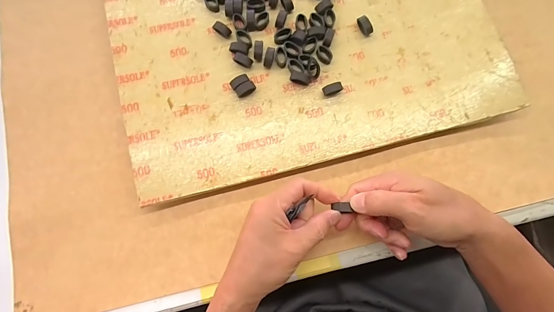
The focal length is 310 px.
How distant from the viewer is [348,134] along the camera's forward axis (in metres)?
0.339

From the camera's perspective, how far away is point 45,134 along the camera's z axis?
35.5 centimetres

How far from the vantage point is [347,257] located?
0.326m

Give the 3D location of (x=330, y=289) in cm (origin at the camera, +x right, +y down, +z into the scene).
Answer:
(8.3, 20.4, 47.4)

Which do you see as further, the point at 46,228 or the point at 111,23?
the point at 111,23

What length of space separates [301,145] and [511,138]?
24.0 cm

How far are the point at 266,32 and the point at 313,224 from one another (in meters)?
0.228

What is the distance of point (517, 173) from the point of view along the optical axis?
33.7 centimetres

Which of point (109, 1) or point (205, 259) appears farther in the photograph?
point (109, 1)

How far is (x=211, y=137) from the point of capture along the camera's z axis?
33.9 cm

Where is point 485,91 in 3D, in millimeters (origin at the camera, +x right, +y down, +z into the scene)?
(231, -71, 341)

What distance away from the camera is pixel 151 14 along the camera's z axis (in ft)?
1.205

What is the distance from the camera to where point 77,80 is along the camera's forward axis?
0.371 metres

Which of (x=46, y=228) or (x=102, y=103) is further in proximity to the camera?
(x=102, y=103)

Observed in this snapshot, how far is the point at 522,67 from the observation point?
0.373 m

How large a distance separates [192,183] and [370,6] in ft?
0.965

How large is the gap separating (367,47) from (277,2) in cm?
11.9

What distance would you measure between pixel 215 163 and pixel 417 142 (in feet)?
0.740

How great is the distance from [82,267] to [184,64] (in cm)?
24.5

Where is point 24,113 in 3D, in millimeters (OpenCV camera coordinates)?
(-294, -50, 360)

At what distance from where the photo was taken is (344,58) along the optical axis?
35.7 cm
